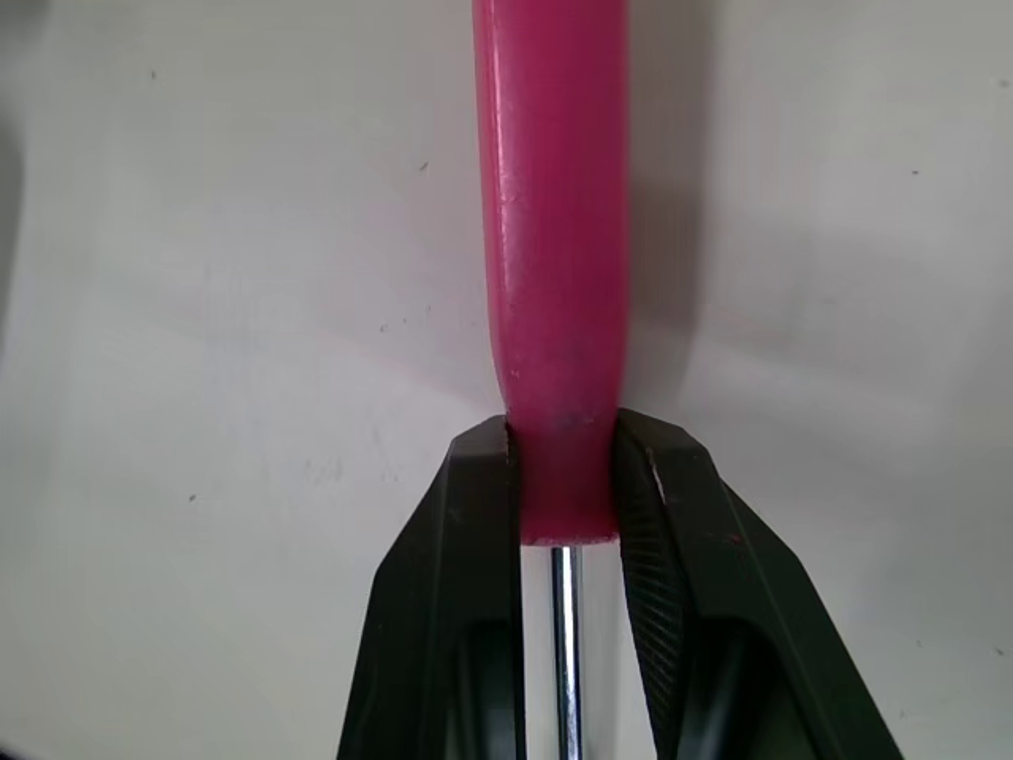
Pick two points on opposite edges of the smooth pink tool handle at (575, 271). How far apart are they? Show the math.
Actual size ≈ 1.9 cm
Endpoints: (488, 272), (627, 271)
Size in the image = √((627 - 488)² + (272 - 271)²) = 139 px
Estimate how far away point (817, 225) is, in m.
0.09
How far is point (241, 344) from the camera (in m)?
0.12
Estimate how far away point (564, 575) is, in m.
0.11
